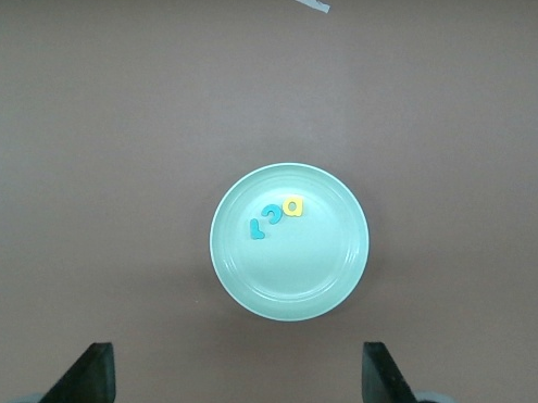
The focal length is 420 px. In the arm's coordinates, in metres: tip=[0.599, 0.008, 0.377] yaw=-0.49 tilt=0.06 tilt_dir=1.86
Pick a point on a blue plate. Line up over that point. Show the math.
Blue plate: at (288, 231)
Going straight down, the gripper lands at: (271, 227)
Gap right in the image ~ 0.023 m
Gap up in the image ~ -0.006 m
Image right, in the arm's axes = (cos(yaw), sin(yaw)) = (cos(-0.49), sin(-0.49)) = (0.882, -0.471)
Image up, in the arm's axes = (-sin(yaw), cos(yaw)) = (0.471, 0.882)
Move = gap right * image right + gap up * image up = 0.023 * (0.882, -0.471) + (-0.006) * (0.471, 0.882) = (0.017, -0.016) m
Goal = tip + move = (0.599, 0.008) + (0.017, -0.016) = (0.616, -0.008) m
Length of the move = sqrt(0.017**2 + (-0.016)**2) = 0.023 m
Already lined up (within 0.02 m)? 0.023 >= 0.02, so no
